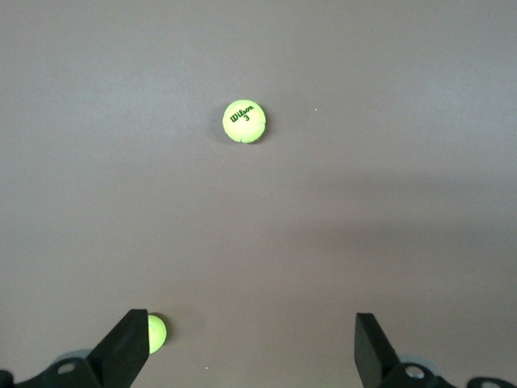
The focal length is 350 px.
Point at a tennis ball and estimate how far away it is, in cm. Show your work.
Pixel: (244, 118)
Opposite edges: (223, 121), (265, 121)
Apparent size = 265 − 223 = 42 px
Actual size ≈ 6.7 cm
Depth = focal length × actual size / apparent size = 350 × 6.7 / 42 = 55.8 cm
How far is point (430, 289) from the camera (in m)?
0.656
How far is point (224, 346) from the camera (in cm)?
67.5
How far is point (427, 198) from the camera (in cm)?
62.6
